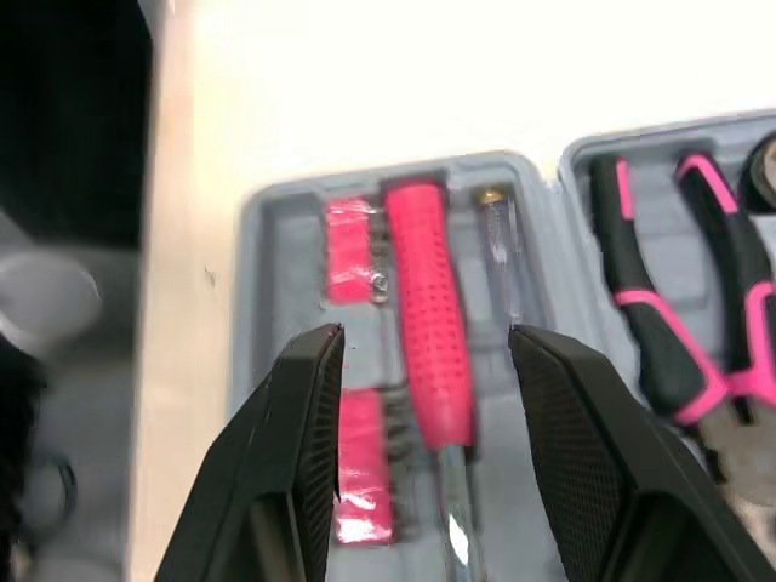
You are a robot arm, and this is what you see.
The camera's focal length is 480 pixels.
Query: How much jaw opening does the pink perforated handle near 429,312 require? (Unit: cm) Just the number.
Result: 2.1
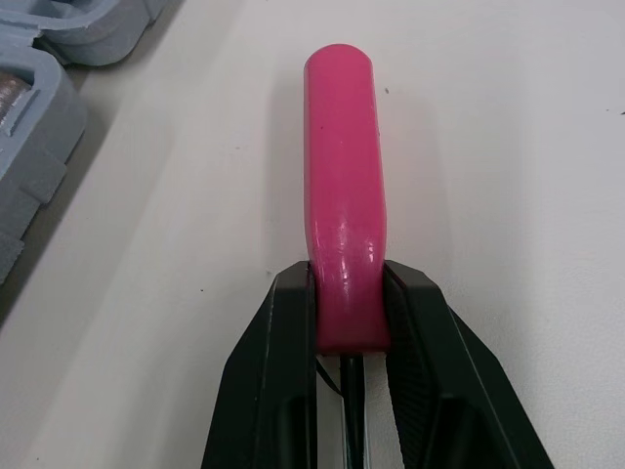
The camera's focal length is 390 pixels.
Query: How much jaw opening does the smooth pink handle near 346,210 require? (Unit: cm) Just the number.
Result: 2.0
